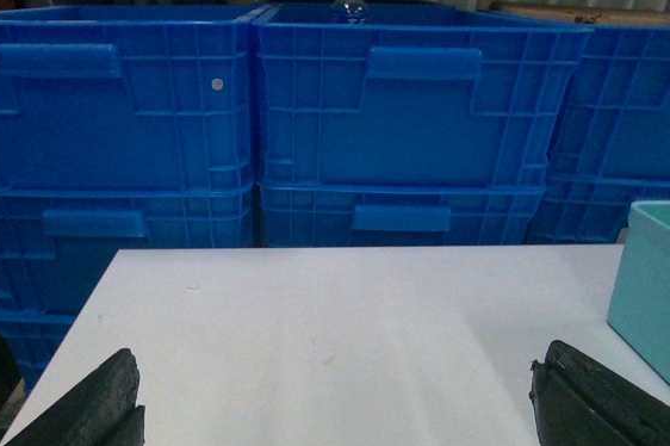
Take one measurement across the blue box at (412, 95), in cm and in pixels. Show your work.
Actual size ≈ 29.8 cm
Edge pixels: (261, 94), (561, 96)
Apparent size = √((561 - 261)² + (96 - 94)²) = 300 px
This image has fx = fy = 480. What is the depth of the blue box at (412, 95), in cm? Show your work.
Depth = focal length · actual size / apparent size = 480 · 29.8 / 300 = 47.7 cm
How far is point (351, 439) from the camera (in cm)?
30.0
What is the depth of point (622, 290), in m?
0.379
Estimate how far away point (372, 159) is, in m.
0.502
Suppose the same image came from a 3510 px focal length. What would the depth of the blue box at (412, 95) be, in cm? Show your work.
Depth = focal length · actual size / apparent size = 3510 · 29.8 / 300 = 348.7 cm
